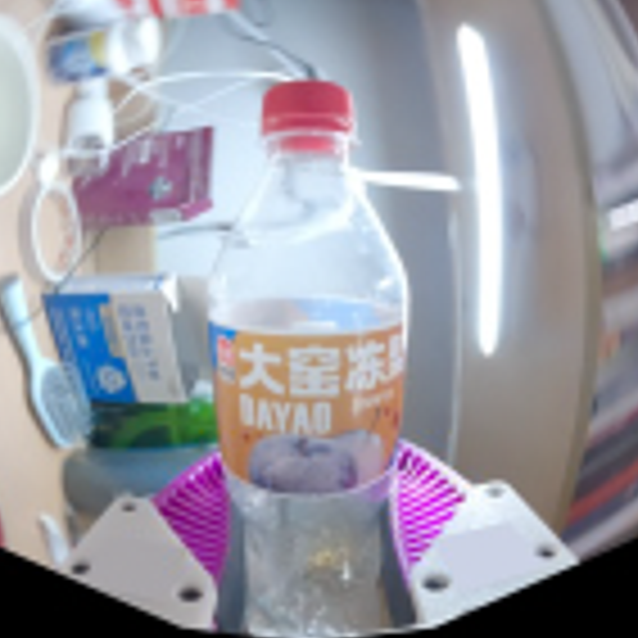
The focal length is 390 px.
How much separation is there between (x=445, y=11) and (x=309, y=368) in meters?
0.512

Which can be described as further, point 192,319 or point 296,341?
point 192,319

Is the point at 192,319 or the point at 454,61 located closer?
the point at 192,319

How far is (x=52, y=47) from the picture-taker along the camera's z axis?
249mm

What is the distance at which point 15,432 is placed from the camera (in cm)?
24.7

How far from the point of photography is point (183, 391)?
0.376 meters

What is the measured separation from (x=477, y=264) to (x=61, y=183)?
1.570ft

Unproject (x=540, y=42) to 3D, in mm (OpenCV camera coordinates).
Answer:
(190, -224, 228)

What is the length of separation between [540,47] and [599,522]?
0.485 metres

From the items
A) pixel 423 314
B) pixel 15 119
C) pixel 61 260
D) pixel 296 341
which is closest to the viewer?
pixel 296 341

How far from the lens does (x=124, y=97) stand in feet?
1.332

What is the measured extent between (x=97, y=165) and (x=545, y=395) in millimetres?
512

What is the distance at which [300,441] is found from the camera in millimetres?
87

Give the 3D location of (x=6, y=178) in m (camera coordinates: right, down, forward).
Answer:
(-0.156, -0.066, 0.141)

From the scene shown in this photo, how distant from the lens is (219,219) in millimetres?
579

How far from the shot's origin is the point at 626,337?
1.000 feet

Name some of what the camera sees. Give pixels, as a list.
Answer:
- red cap (309, 110)

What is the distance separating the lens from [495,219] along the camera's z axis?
1.100 feet
